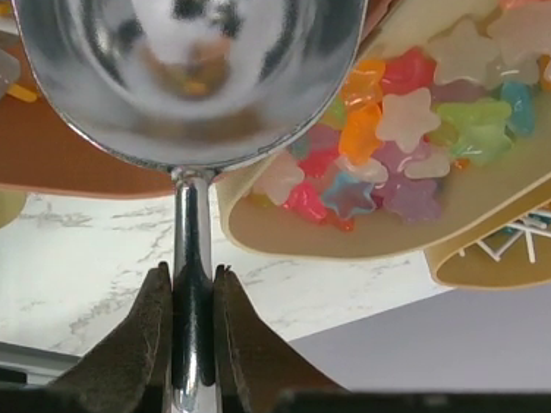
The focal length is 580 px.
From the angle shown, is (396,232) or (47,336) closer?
(396,232)

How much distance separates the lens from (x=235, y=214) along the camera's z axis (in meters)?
0.193

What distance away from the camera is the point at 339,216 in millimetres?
227

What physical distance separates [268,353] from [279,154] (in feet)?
0.365

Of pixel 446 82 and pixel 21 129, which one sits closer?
pixel 21 129

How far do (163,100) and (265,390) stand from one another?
5.3 cm

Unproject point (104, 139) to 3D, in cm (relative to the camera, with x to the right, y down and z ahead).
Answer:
(-3.2, -1.2, 10.4)

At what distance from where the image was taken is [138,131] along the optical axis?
10.3 cm

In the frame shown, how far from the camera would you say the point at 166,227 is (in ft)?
0.894

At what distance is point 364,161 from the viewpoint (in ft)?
0.664

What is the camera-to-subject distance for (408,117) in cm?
19.4

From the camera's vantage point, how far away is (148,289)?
0.406ft

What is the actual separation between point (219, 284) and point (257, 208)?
8.2 centimetres

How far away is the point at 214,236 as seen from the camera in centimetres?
29.1

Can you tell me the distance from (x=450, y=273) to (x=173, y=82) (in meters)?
0.218

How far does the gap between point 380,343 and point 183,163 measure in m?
0.449

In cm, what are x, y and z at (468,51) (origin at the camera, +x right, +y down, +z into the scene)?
(5.9, -4.8, 18.4)

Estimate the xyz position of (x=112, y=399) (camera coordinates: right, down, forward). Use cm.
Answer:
(-2.0, 2.4, 6.9)

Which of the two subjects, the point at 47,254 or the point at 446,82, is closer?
the point at 446,82

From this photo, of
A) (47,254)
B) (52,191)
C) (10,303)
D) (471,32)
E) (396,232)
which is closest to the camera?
(52,191)

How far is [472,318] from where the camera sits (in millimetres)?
494

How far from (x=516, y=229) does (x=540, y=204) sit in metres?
0.094

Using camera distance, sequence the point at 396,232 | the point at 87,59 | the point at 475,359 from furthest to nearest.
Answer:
the point at 475,359 → the point at 396,232 → the point at 87,59
